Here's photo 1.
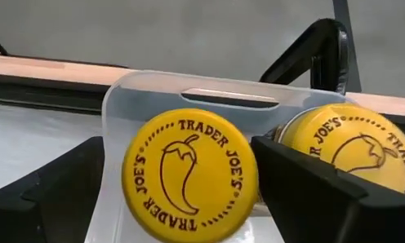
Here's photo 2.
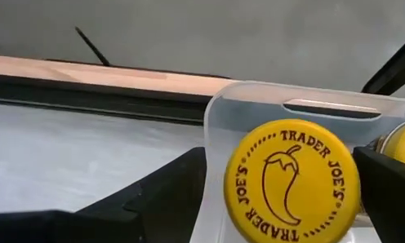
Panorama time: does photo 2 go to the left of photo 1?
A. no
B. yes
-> B
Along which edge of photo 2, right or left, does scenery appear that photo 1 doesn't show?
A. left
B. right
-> A
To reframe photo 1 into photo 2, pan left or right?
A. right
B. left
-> B
